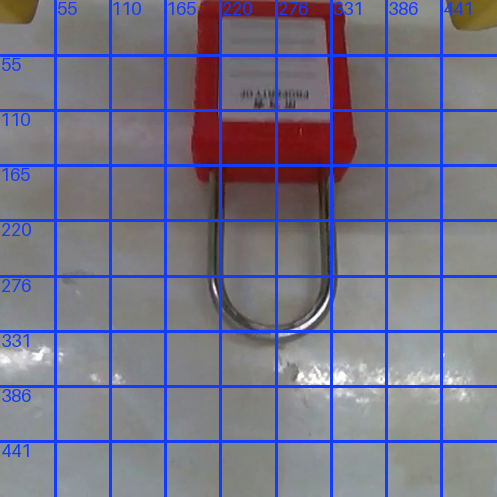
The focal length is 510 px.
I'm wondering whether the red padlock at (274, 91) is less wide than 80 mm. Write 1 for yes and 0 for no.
1
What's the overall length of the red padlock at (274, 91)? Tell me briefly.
Along its longest axis, the red padlock at (274, 91) measures 86 mm.
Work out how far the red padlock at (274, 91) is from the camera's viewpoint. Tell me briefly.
From where the picture was taken, the red padlock at (274, 91) is about 122 mm away.
